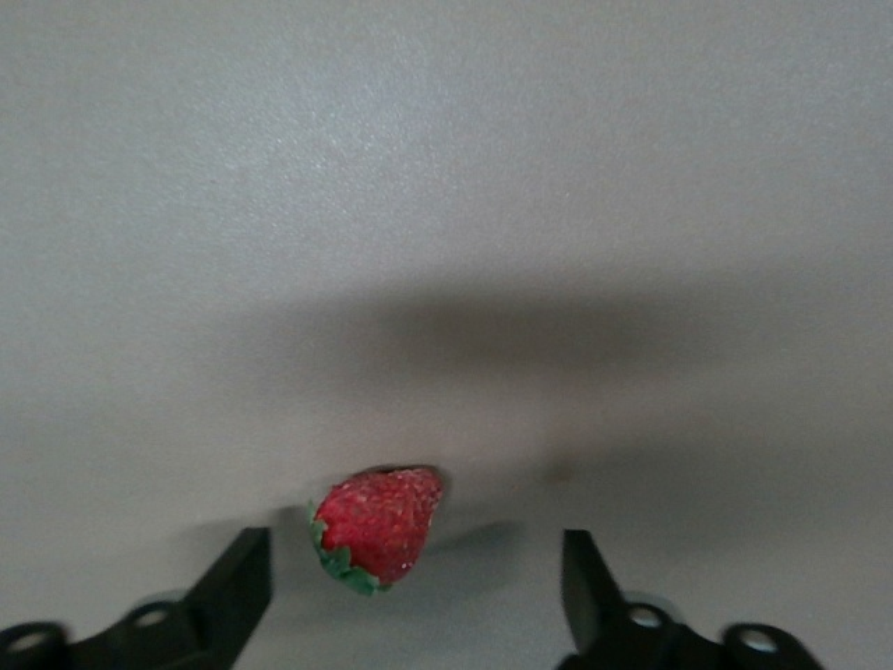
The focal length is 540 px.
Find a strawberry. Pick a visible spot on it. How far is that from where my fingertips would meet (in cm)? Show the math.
Where the fingertips would meet: at (416, 545), depth ≈ 16.4 cm
Strawberry: at (370, 524), depth ≈ 13.3 cm
Ahead = object depth - fingertip depth = 13.3 - 16.4 = -3.1 cm
Right of the fingertips ≈ -1.0 cm
Down from the fingertips ≈ -1.7 cm
Total distance = √(ahead² + right² + down²) = √((-3.1)² + (-1.0)² + (-1.7)²) = 3.7 cm
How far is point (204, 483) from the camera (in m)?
0.156
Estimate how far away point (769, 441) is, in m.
0.153
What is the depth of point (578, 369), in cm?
15.0
